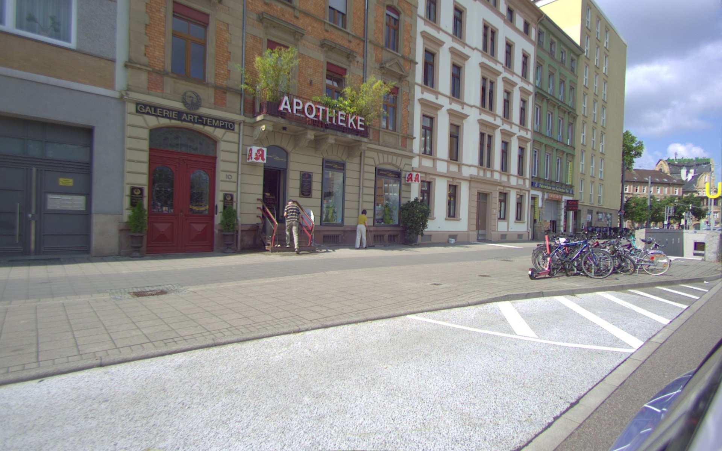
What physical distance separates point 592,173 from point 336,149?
3241 cm

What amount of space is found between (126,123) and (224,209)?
12.2 ft

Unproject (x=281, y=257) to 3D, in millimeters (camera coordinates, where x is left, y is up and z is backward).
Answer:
(2309, -1080, -11509)

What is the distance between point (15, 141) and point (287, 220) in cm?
752

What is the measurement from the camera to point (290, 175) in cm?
1468

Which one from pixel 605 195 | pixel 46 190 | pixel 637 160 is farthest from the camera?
pixel 637 160

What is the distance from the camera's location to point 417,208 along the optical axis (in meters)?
17.9

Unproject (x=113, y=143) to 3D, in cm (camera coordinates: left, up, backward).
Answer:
(705, 217, -1083)

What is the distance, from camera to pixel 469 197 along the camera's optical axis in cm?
2317

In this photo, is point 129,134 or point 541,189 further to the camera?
point 541,189

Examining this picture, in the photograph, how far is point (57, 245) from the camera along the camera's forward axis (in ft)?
34.4

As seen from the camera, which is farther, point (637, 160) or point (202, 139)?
point (637, 160)

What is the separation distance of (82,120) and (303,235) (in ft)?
25.7

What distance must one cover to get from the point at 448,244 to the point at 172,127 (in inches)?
536

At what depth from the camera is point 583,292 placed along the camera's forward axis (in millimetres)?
7781

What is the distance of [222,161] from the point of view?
12738 mm

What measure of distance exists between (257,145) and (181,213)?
11.5 feet

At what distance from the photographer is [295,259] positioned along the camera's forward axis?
11183 millimetres

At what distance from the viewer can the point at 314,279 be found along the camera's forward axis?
8.01 metres

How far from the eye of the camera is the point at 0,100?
30.3ft

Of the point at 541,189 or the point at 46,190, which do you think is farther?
the point at 541,189

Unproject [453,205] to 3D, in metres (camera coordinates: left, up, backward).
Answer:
(-5.83, 0.90, -22.44)

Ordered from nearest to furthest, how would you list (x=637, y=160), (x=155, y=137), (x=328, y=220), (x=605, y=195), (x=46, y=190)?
(x=46, y=190), (x=155, y=137), (x=328, y=220), (x=605, y=195), (x=637, y=160)
